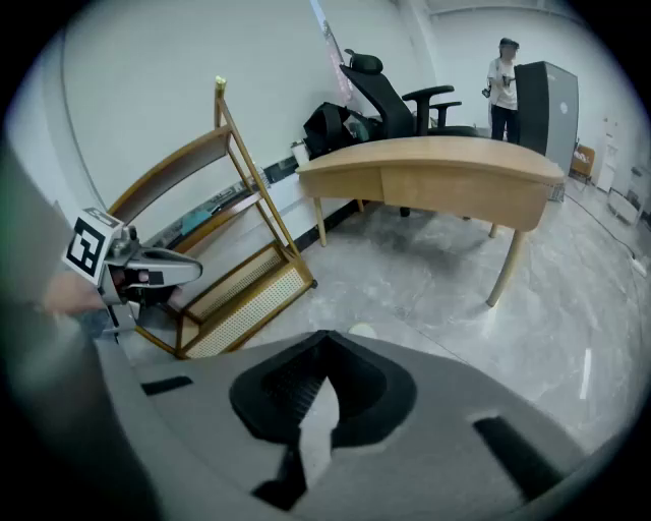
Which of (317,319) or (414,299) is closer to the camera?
(414,299)

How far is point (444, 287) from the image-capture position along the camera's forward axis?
0.509m

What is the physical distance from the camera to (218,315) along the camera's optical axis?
67.4 cm

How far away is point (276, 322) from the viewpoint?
63.5 cm

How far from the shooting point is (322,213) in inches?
37.65

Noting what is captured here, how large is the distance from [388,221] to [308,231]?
50.6cm

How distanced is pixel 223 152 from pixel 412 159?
0.668 meters

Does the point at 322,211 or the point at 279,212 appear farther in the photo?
the point at 322,211

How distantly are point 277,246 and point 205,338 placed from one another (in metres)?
0.553

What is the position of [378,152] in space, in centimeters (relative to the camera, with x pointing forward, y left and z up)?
(44.0, -17.0, 34.6)

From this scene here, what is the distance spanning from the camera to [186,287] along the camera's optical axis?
1.986 feet

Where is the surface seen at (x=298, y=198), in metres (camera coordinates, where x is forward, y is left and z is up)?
(0.803, 0.160, 0.313)

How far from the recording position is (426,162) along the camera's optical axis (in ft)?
0.898

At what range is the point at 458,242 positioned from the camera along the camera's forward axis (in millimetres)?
628

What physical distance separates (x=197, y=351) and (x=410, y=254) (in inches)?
40.15

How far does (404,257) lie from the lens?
2.222 feet

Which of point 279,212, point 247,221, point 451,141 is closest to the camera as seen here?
point 451,141

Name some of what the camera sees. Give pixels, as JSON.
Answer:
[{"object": "office chair", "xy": [392, 92]}]
